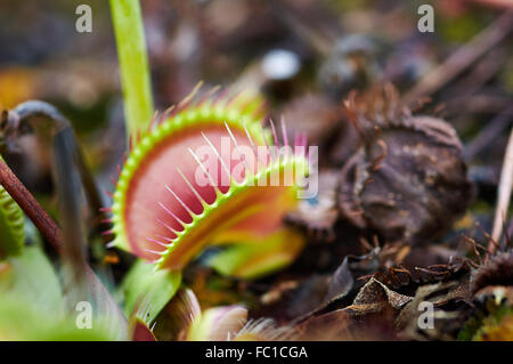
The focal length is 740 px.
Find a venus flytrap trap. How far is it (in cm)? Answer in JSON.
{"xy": [194, 204], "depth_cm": 7.8}
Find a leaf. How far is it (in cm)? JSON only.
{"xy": [259, 256], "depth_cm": 9.0}
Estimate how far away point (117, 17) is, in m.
0.086
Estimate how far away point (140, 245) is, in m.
0.079
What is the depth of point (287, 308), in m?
0.082
